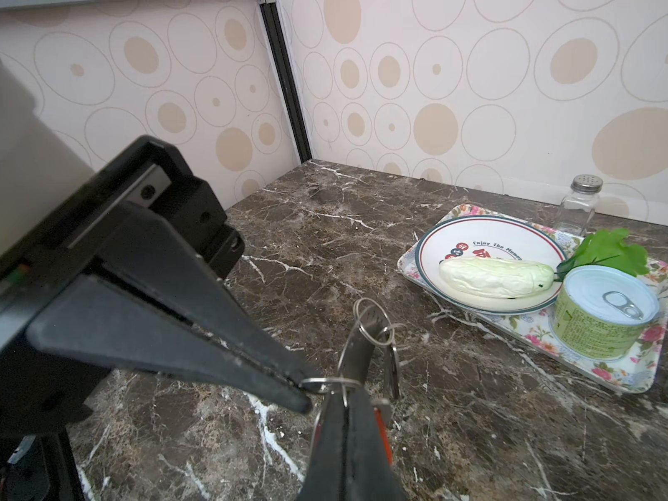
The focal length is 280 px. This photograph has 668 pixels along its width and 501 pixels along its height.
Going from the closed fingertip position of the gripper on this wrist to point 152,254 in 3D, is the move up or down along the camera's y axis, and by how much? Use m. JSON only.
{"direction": "up", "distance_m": 0.049}

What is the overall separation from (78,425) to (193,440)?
0.165m

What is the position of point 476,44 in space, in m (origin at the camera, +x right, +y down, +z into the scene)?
(0.255, -0.341, 0.482)

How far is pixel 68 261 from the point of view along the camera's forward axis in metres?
0.088

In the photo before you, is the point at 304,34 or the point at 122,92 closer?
the point at 122,92

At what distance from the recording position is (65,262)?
0.289ft

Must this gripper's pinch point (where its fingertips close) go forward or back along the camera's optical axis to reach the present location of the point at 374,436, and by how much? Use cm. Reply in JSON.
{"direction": "back", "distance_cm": 2.3}

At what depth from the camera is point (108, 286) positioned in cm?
8.6

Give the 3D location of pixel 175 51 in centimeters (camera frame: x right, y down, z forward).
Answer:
(-33.5, -39.6, 61.3)

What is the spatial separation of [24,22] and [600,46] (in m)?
0.871

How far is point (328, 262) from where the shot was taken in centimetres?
49.7

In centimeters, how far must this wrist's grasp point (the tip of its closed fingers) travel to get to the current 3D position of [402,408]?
23.6

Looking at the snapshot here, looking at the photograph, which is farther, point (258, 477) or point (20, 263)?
point (258, 477)

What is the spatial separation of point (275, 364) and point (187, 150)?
0.720m

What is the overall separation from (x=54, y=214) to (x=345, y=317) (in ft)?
1.107

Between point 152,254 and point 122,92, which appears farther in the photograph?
point 122,92

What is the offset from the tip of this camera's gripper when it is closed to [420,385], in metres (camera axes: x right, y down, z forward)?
(0.092, 0.090, 0.213)

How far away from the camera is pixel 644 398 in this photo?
0.253 metres

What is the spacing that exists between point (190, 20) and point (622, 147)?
2.792 ft

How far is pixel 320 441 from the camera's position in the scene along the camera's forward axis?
0.072 meters

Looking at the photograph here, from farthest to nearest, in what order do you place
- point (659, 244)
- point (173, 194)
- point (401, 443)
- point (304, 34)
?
point (304, 34), point (659, 244), point (401, 443), point (173, 194)

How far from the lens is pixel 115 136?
57.9cm

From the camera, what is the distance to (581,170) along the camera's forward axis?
47.1cm

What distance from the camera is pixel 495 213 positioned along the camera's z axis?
1.563ft

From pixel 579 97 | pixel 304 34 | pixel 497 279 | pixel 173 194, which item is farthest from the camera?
pixel 304 34

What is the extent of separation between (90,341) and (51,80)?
651 mm

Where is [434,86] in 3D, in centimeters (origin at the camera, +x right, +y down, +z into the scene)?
(20.9, -31.6, 56.6)
